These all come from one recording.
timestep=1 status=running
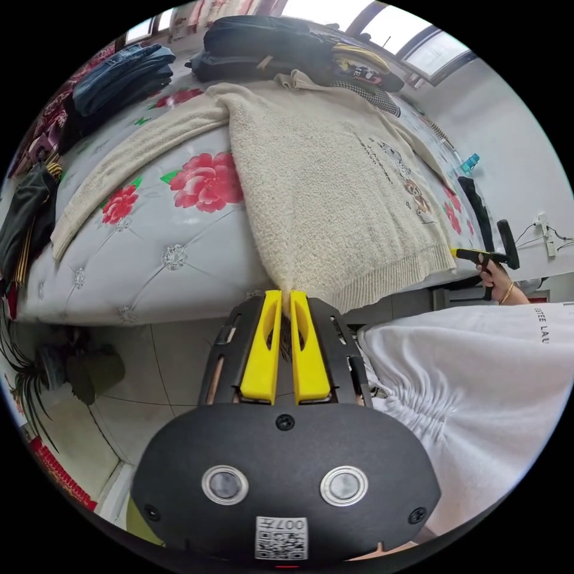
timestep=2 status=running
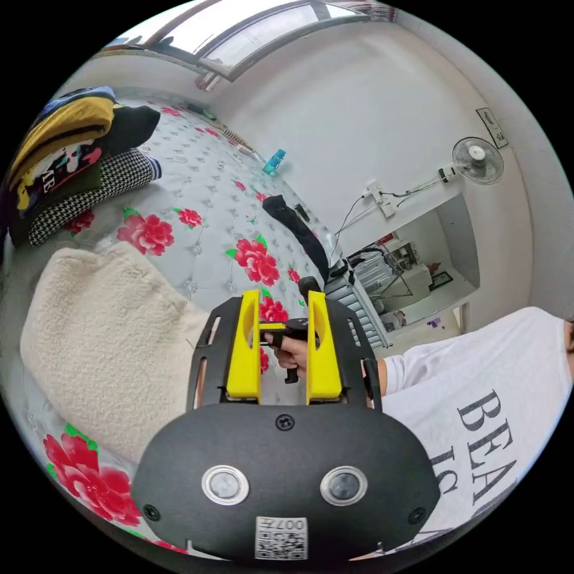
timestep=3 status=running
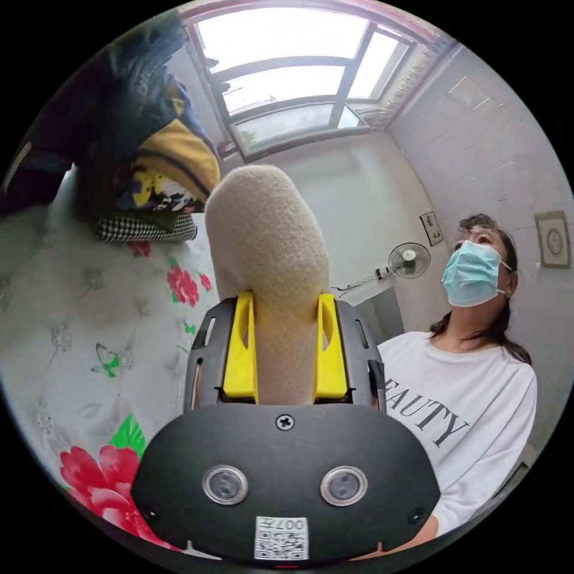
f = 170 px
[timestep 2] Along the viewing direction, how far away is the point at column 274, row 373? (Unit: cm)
55.8
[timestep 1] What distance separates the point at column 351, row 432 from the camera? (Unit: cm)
4.3
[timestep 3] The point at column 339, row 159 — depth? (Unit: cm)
186.9
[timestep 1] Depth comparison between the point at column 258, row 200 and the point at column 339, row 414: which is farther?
point at column 258, row 200
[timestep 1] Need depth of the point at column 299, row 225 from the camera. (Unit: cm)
14.3
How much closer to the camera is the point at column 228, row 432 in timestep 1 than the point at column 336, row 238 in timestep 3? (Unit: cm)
203.0
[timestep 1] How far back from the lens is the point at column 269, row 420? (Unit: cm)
4.7
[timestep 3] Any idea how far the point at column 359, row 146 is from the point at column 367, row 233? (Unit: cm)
139.3
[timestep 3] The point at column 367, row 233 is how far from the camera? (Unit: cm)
203.9
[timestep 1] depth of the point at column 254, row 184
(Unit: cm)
12.6
